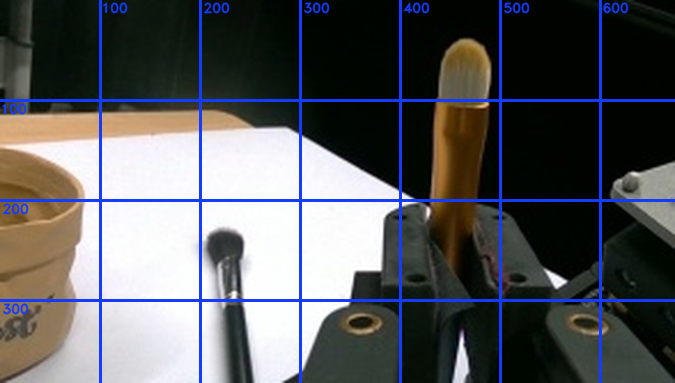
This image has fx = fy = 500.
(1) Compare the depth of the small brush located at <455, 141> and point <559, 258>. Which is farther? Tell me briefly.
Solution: It would be point <559, 258>.
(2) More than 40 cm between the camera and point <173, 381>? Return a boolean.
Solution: False
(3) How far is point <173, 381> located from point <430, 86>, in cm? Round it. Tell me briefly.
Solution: My estimate is 112 cm.
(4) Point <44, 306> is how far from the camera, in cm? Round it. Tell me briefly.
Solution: About 21 cm from the camera.
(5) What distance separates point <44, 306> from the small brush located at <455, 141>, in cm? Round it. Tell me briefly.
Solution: Looks like 19 cm.
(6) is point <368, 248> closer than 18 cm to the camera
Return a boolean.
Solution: False
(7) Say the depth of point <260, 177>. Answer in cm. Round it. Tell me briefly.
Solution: Its depth is about 49 cm.
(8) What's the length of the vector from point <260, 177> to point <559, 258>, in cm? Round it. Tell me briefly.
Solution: They're about 85 cm apart.
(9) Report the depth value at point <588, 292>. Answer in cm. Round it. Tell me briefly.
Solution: About 18 cm.
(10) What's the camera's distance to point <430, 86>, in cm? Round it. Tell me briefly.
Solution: Depth: 126 cm.
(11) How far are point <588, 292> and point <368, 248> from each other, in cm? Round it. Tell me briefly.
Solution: Somewhere around 25 cm.
